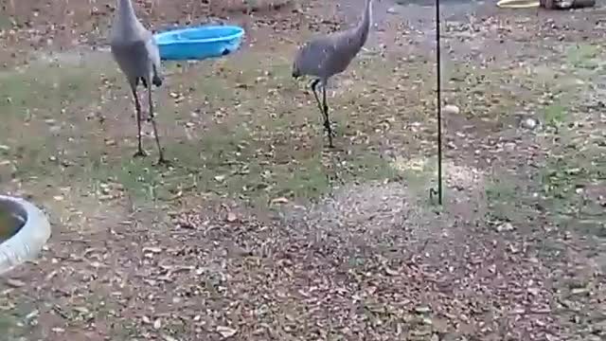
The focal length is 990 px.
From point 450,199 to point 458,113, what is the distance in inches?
44.2

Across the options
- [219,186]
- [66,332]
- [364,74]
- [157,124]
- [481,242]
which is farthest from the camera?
[364,74]

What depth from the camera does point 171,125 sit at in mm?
4434

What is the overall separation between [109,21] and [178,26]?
52cm

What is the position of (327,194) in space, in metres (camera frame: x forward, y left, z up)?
(3.52, -0.09, -0.09)

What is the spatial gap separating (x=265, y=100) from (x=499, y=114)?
112 centimetres

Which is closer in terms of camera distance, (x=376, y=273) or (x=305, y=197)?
(x=376, y=273)

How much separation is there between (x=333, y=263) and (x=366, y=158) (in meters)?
1.01

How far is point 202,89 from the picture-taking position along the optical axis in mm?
5035

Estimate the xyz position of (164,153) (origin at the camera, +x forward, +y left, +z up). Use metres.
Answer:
(4.04, 0.56, 0.07)

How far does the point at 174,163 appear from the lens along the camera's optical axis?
12.8 feet

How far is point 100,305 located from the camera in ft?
8.95

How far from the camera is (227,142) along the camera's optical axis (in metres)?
4.15

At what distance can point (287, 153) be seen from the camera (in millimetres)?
3988

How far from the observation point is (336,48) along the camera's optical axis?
399cm

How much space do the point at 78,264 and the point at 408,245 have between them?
1.01 metres

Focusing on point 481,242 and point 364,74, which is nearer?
point 481,242

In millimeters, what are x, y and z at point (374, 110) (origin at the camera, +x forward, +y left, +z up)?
(4562, -329, 276)

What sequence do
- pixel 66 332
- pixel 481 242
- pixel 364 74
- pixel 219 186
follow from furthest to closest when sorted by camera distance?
pixel 364 74
pixel 219 186
pixel 481 242
pixel 66 332

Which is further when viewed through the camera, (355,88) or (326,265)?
(355,88)

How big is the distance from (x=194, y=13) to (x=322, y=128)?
126 inches

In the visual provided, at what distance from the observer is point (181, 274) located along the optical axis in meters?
2.92

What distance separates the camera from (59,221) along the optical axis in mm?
3348
